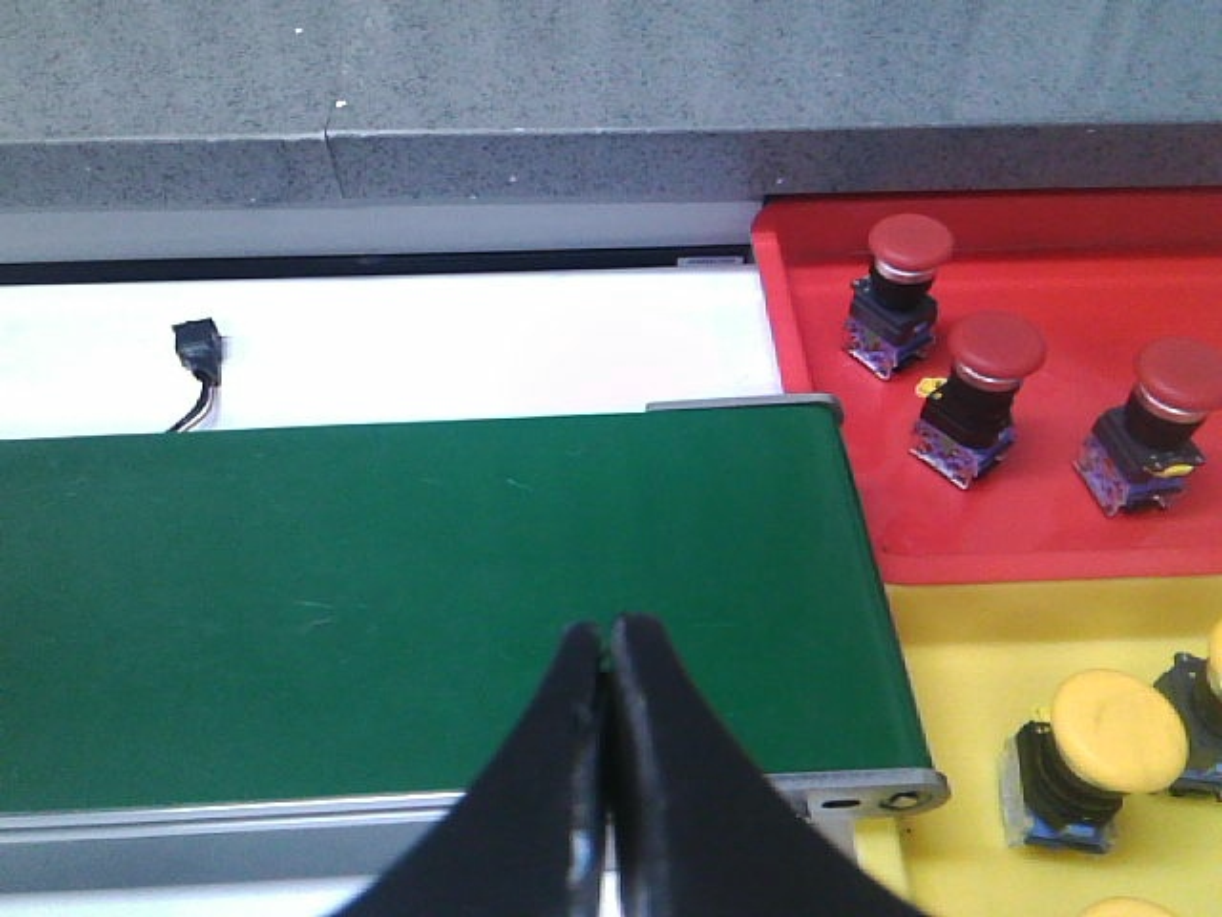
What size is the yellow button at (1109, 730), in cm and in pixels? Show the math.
Actual size ≈ 3.7 cm
Opposite edges: (1053, 730), (1182, 730)
Apparent size = 1182 − 1053 = 129 px
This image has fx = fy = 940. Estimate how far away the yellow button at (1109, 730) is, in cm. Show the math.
Distance from the camera = focal length × actual size ÷ apparent size = 940 × 3.7 ÷ 129 = 27.0 cm
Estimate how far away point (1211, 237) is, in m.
0.520
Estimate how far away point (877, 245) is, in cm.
43.0
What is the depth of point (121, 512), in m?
0.348
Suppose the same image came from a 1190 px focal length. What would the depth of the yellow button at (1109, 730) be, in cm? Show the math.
Distance from the camera = focal length × actual size ÷ apparent size = 1190 × 3.7 ÷ 129 = 34.1 cm
